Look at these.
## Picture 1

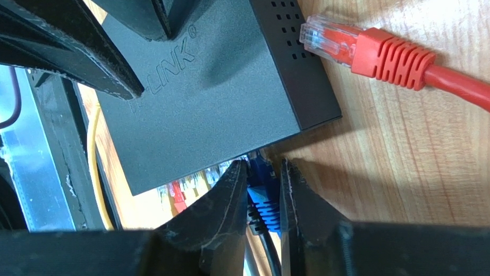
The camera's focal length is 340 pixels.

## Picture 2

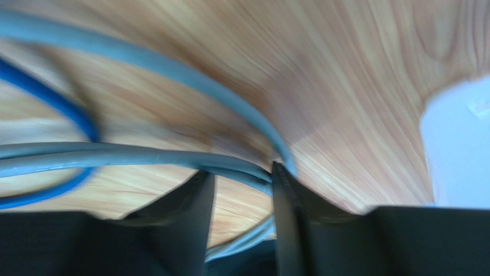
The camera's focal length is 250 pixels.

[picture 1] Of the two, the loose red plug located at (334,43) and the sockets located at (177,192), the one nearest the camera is the loose red plug.
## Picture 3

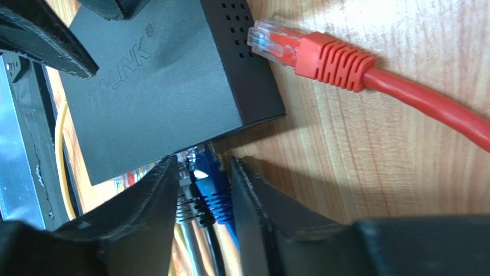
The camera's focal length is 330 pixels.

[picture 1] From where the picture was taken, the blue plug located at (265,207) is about 0.14 meters away.
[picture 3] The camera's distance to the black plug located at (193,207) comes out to 0.16 meters.
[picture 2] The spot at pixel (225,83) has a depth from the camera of 0.10 meters.
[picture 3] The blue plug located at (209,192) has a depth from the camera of 0.15 meters.
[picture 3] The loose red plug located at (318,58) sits 0.11 meters from the camera.
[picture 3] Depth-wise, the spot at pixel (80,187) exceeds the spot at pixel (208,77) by 0.20 meters.
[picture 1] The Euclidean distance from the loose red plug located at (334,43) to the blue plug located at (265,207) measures 0.07 meters.
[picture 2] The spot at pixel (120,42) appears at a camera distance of 0.08 meters.
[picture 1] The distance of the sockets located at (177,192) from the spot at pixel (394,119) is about 0.13 meters.
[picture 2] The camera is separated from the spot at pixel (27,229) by 0.03 meters.
